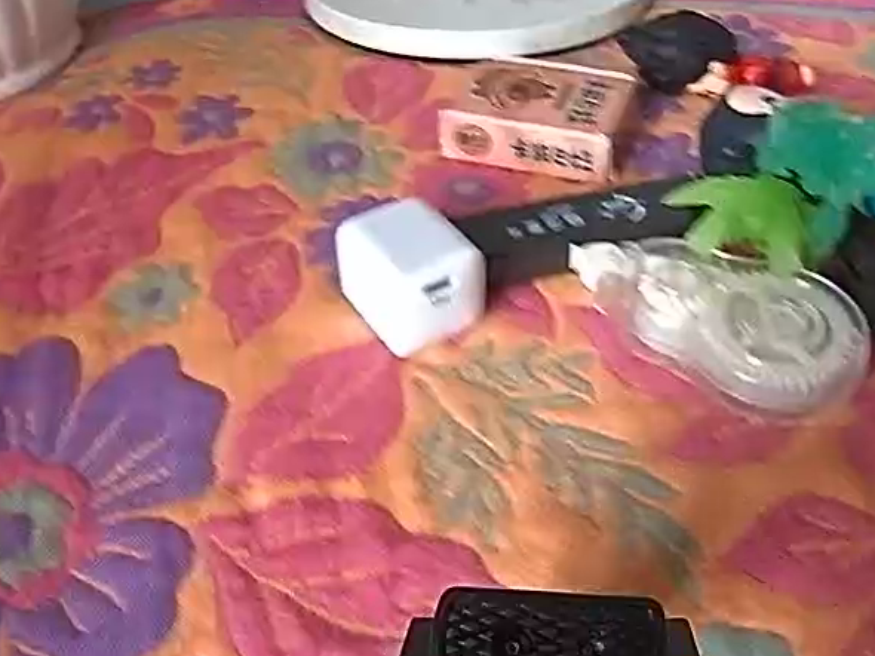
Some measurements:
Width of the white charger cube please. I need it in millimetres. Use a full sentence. A grasp on the white charger cube requires a jaw opening of about 34 millimeters.
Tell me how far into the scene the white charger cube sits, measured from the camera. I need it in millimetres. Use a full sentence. In camera coordinates, the white charger cube has a depth of 212 millimeters.
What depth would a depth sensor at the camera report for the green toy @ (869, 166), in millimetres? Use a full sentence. The green toy @ (869, 166) appears at a camera distance of 229 millimeters.
